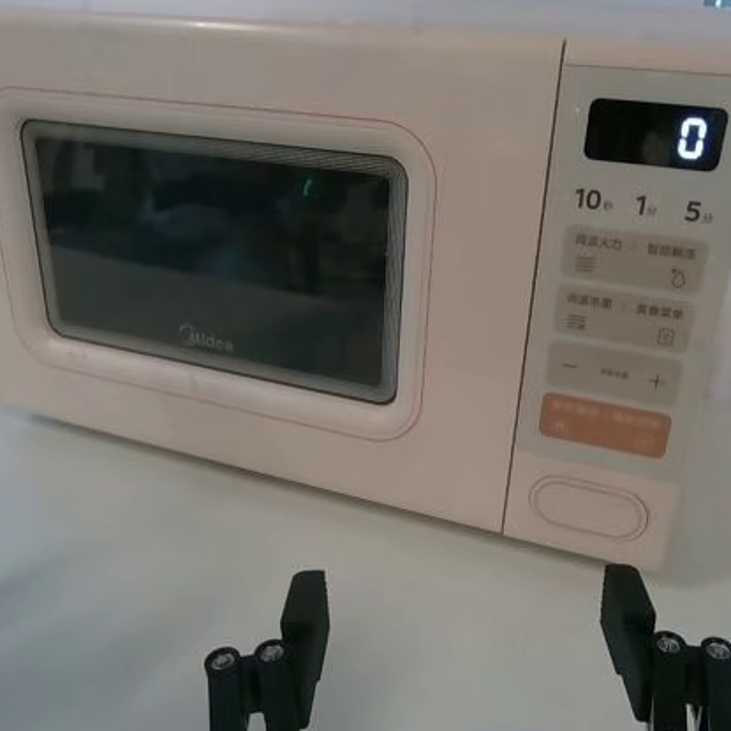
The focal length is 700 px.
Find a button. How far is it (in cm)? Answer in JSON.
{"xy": [587, 508], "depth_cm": 33.8}
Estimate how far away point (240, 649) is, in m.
0.296
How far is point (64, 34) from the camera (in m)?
0.334
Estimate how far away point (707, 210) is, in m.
0.276
